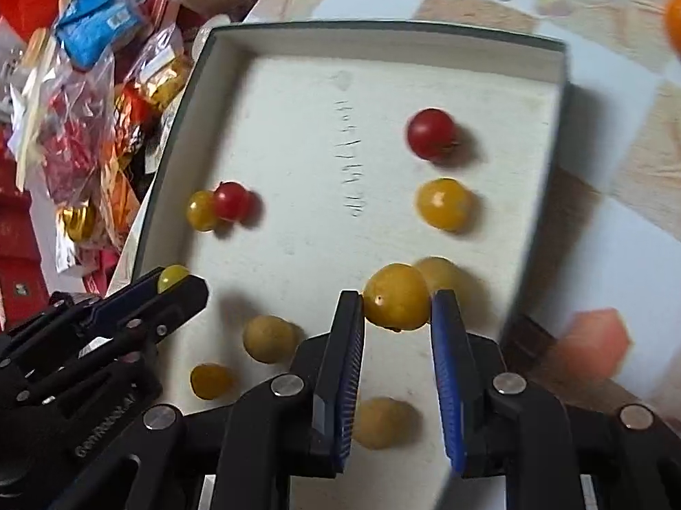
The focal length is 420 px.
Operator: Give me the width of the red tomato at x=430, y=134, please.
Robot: It measures about 21mm.
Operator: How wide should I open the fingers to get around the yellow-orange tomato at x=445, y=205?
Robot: It's about 24mm across.
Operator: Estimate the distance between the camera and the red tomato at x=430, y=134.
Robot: Maybe 177mm.
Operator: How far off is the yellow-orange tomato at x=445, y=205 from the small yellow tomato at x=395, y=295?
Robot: The distance is about 60mm.
